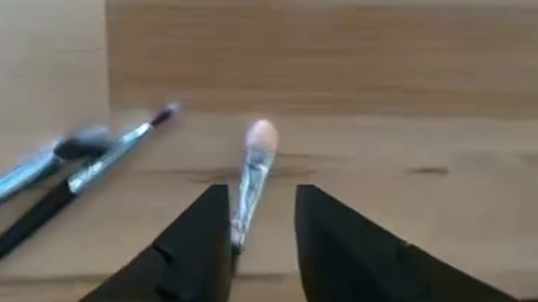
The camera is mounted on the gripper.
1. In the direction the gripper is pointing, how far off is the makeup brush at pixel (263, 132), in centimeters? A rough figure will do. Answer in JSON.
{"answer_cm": 3}
